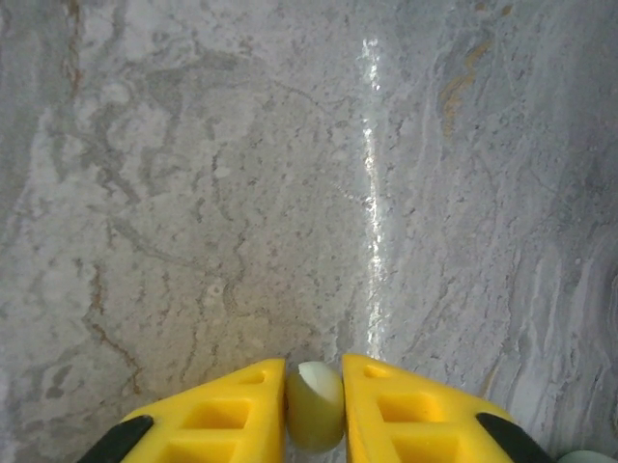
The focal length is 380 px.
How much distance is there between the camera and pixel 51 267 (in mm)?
75

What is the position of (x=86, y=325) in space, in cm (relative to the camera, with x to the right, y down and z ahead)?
(-4.7, 2.0, 7.8)

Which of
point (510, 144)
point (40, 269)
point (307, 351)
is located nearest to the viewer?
point (40, 269)

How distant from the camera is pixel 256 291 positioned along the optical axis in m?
0.091

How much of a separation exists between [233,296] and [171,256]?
0.017m

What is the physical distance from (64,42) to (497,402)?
15.4 cm

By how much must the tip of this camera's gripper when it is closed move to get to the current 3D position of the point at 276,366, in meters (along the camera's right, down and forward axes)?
(-0.009, -0.006, -0.010)

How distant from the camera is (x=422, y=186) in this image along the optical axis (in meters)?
0.108

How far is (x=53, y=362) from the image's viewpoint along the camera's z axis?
0.251 feet

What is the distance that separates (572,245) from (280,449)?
0.121 metres

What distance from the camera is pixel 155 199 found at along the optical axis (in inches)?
3.22

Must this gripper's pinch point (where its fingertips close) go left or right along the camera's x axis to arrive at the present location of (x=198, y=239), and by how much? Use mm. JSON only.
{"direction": "left", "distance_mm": 26}

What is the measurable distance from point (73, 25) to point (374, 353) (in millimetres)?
104

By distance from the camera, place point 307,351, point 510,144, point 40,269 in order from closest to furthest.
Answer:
1. point 40,269
2. point 307,351
3. point 510,144

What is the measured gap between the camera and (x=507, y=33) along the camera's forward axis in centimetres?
11.6

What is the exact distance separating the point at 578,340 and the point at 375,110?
11.6cm

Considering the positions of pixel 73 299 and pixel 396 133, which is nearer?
pixel 73 299

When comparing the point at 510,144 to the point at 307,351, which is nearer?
the point at 307,351

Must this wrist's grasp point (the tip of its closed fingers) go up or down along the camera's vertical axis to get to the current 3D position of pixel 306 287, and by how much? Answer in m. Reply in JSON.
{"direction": "up", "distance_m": 0.021}

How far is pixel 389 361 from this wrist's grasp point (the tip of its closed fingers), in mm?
26

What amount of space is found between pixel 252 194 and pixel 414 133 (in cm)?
4.9

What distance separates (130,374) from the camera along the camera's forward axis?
3.24 inches

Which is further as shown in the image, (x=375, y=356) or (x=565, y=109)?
(x=565, y=109)

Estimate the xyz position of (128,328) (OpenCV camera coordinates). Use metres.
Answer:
(-0.039, 0.021, 0.081)

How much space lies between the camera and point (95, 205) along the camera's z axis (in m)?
0.078

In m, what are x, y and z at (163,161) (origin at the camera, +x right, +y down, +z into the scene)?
(-0.032, -0.015, 0.082)

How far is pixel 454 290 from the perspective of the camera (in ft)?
0.375
